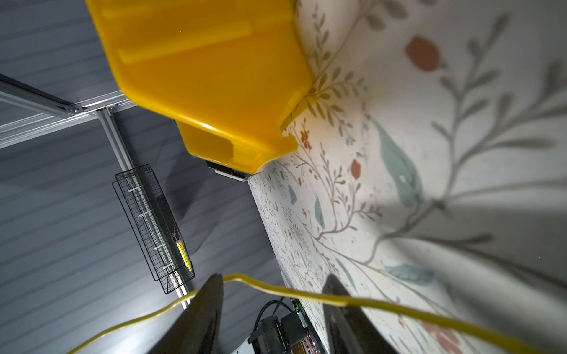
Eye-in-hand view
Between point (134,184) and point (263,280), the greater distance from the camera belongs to point (263,280).
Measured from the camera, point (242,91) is 3.2 inches away.
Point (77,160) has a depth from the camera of 26.4 inches.
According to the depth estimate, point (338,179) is 4.3 inches from the camera.
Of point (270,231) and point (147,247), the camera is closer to point (270,231).
